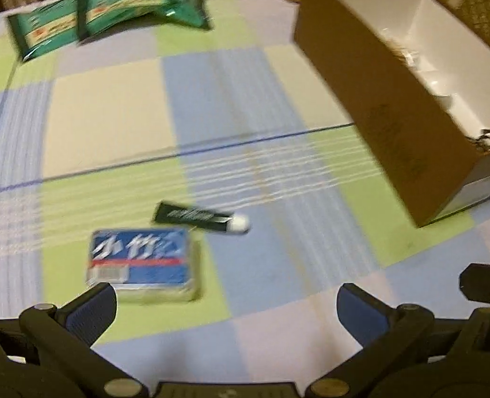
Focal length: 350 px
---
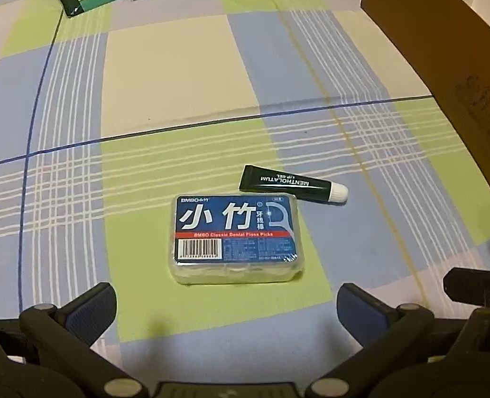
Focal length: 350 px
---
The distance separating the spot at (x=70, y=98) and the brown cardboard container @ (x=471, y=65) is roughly 39.8 cm.
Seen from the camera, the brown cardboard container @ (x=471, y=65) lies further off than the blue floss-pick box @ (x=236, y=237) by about 6.1 cm.
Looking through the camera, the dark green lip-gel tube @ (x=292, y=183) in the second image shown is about 26.6 cm away.
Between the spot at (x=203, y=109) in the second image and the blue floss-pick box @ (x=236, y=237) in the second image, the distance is 14.4 cm.
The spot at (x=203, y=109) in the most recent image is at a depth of 31.1 cm.
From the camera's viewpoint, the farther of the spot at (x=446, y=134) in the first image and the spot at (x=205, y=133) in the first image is the spot at (x=205, y=133) in the first image.
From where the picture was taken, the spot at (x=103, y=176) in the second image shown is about 26.8 cm away.
